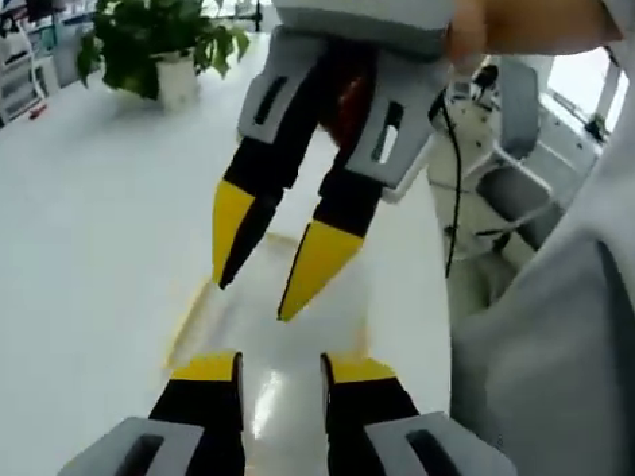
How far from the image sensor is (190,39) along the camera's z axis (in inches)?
16.65

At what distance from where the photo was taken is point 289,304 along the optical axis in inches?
4.88

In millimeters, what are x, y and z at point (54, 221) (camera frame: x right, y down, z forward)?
(-345, -15, 260)

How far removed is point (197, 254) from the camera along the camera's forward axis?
0.909ft

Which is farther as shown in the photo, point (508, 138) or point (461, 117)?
point (461, 117)

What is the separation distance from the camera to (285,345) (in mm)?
231

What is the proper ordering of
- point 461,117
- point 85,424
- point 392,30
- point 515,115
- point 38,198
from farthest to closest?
point 461,117 > point 515,115 > point 38,198 > point 85,424 > point 392,30

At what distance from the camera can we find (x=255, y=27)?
1.623 metres

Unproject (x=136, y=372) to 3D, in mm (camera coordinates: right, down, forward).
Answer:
(-144, 116, 183)

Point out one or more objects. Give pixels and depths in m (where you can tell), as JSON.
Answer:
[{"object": "clear plastic food container", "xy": [283, 401]}, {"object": "white tabletop", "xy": [47, 259], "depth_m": 0.223}]

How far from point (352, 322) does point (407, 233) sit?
14.8 cm

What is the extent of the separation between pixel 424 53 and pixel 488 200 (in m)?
1.117

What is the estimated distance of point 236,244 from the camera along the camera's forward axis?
0.424 feet

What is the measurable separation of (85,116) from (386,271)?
2.342ft

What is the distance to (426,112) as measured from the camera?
10.2cm

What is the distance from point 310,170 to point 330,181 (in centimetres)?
30.2

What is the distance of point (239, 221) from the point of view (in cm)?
12.5

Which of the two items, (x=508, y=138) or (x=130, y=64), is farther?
(x=508, y=138)
